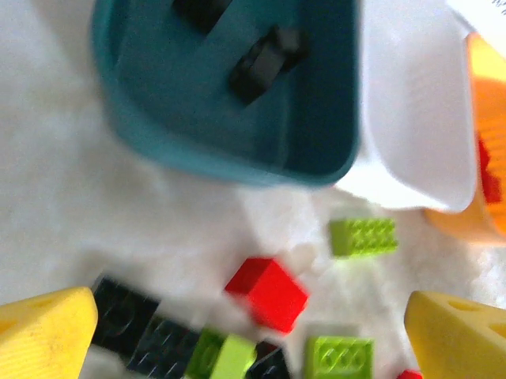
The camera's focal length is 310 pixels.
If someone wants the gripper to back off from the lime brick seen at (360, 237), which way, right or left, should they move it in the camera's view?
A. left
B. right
A
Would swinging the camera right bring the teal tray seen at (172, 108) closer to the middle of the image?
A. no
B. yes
A
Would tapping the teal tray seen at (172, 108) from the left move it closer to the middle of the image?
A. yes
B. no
A
